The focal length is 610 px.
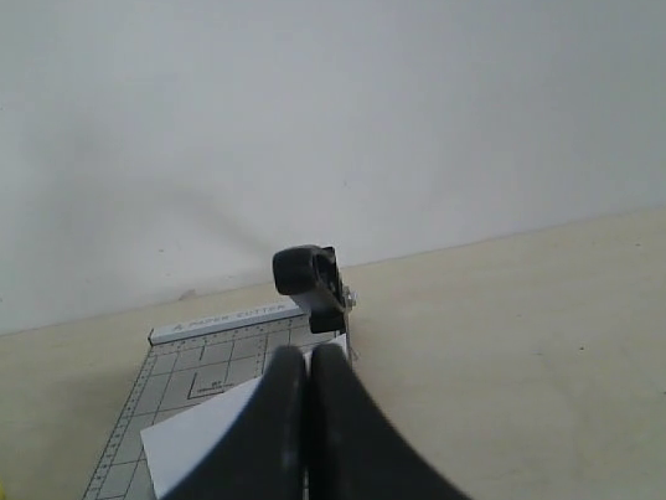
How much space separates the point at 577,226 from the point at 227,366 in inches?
16.17

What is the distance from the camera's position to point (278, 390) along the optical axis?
9.7 centimetres

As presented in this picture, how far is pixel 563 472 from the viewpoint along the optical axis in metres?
0.39

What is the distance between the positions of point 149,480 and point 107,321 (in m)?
0.36

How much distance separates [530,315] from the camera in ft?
1.79

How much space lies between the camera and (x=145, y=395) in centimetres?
50.0

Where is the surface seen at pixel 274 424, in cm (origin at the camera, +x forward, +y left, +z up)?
(8.7, 0.8, -2.4)

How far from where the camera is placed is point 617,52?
0.60m

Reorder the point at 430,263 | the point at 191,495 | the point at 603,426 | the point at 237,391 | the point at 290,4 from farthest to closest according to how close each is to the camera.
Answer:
1. the point at 430,263
2. the point at 290,4
3. the point at 237,391
4. the point at 603,426
5. the point at 191,495

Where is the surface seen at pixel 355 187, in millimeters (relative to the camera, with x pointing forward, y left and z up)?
(668, -24, 68)

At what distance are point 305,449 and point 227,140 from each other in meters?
0.58

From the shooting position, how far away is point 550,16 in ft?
1.93

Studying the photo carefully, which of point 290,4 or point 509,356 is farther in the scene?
point 290,4

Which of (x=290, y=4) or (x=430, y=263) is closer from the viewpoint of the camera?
(x=290, y=4)

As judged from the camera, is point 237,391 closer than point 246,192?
Yes

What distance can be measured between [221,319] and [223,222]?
0.15 m

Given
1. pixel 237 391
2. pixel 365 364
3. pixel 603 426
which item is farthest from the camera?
pixel 365 364

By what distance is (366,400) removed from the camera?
0.10 meters

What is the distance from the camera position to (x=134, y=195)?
2.232 feet

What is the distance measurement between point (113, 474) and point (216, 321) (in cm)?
17.8

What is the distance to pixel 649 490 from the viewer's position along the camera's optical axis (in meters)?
0.37

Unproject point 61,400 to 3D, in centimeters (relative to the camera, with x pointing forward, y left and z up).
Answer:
(58.9, 26.1, -14.4)

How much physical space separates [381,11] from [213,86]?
0.606ft
